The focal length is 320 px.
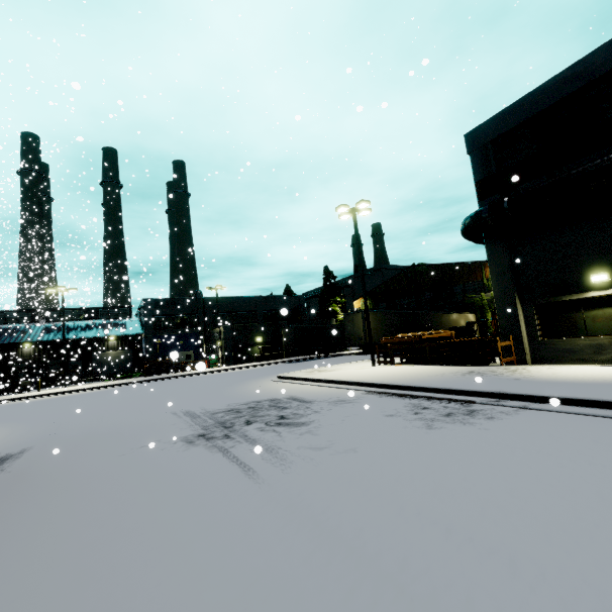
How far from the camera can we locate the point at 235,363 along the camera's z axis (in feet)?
131

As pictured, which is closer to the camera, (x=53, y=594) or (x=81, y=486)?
(x=53, y=594)

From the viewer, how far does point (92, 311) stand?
45.0 m

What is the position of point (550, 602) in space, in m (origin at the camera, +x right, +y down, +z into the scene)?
(1.83, 2.23, 2.40)

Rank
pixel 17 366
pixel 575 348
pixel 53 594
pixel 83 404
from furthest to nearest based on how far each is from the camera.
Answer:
1. pixel 17 366
2. pixel 83 404
3. pixel 575 348
4. pixel 53 594

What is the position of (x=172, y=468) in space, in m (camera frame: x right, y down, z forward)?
(-2.59, 3.16, 6.20)

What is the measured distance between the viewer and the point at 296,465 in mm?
5690

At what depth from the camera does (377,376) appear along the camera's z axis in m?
14.6

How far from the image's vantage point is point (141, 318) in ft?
157

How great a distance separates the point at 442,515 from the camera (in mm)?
3660

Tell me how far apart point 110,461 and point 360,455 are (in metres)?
5.52

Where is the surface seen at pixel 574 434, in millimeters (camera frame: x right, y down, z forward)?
(4743, 2297, 5722)

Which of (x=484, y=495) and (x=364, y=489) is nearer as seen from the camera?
(x=484, y=495)

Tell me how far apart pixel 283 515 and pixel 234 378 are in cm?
2163

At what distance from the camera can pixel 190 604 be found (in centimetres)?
274

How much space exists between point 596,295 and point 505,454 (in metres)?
10.3

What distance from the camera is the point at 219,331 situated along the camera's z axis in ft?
130

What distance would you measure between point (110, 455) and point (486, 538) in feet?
25.5

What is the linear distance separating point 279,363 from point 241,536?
34374 mm

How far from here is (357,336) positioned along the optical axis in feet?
86.8

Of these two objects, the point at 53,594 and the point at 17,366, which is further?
the point at 17,366

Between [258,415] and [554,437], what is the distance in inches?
297

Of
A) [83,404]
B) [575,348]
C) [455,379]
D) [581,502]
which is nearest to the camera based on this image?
[581,502]
